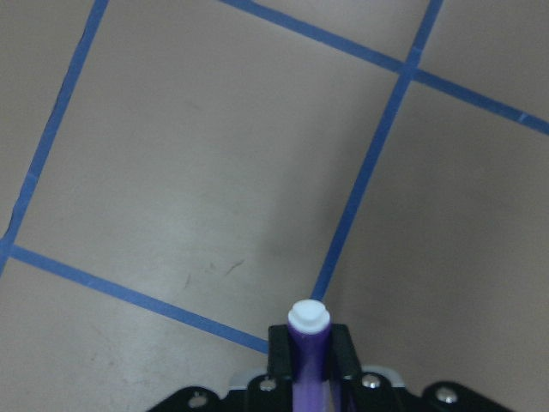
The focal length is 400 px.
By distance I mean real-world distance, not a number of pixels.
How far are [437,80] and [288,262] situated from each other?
0.185 meters

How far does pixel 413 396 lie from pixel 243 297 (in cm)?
21.8

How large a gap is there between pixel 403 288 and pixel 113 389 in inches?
9.50

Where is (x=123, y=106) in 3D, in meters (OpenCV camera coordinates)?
(-0.119, -0.079, 0.308)

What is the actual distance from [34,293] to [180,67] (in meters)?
0.209

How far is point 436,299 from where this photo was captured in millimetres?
317

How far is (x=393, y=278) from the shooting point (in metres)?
0.316

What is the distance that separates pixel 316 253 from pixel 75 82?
0.229 meters

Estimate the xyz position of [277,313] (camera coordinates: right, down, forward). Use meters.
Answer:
(0.001, 0.084, 0.314)

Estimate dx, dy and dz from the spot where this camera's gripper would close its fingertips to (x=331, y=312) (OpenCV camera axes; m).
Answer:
(0.031, 0.026, 0.155)

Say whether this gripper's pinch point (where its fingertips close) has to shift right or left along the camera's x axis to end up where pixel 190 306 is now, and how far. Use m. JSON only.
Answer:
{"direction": "left", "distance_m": 0.080}

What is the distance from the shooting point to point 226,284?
0.312 m

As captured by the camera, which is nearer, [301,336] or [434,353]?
[301,336]

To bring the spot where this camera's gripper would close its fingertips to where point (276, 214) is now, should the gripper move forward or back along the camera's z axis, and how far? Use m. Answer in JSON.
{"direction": "forward", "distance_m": 0.152}

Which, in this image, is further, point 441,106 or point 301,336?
point 441,106

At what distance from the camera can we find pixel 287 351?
134 millimetres

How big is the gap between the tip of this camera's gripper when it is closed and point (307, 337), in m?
0.019

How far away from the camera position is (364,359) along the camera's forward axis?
0.316 metres

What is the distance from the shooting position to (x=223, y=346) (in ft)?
1.027

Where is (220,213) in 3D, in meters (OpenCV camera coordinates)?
(-0.044, 0.004, 0.311)

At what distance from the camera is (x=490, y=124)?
31.5 cm

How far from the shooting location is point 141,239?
0.310 m

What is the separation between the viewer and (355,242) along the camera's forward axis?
314mm

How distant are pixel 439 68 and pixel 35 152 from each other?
322 millimetres
